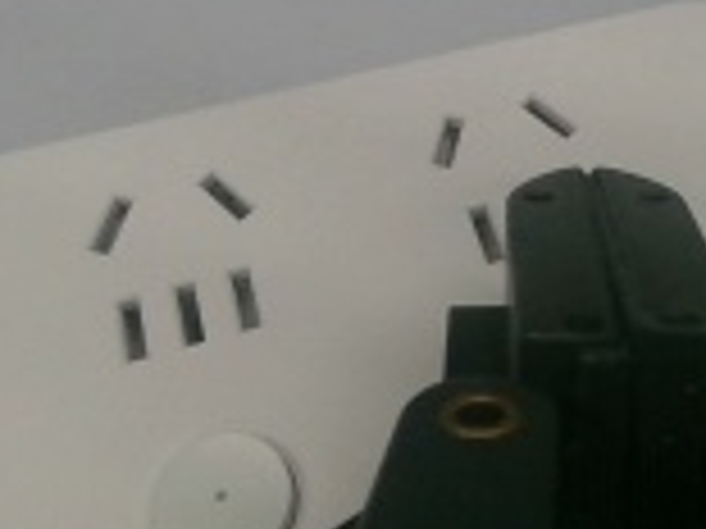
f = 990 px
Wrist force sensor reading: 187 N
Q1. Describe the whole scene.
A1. A pale panel with groups of narrow outlet slots fills most of the view, with a plain grey area behind its top edge. A round disc with a small central dot sits near the bottom. A dark part with a brass-coloured ring, probably the gripper, covers the lower right and hides some of the panel.

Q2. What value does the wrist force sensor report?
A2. 187 N

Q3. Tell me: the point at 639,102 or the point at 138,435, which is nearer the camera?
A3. The point at 138,435

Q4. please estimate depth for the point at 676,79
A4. Approximately 0.140 m

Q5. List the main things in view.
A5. Slotted outlet panel, round disc, dark gripper-like part

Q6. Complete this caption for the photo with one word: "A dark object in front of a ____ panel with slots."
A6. White

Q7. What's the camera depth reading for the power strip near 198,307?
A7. Approximately 0.128 m

